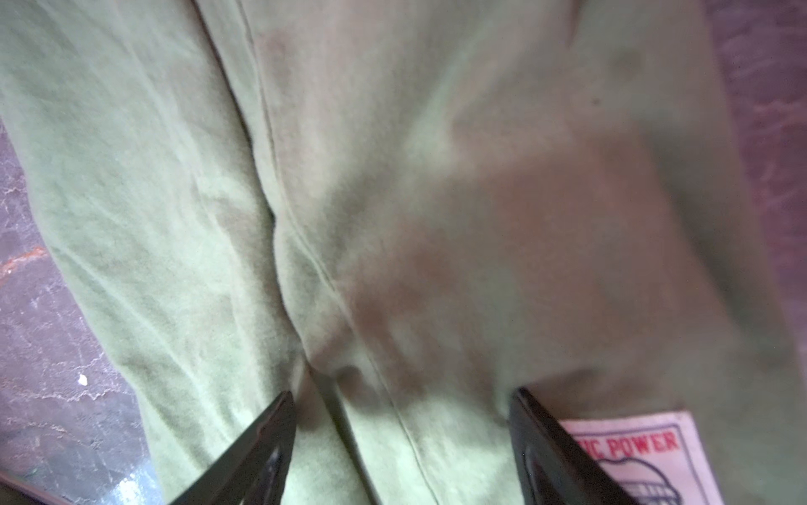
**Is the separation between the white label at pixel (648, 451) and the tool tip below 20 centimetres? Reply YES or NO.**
YES

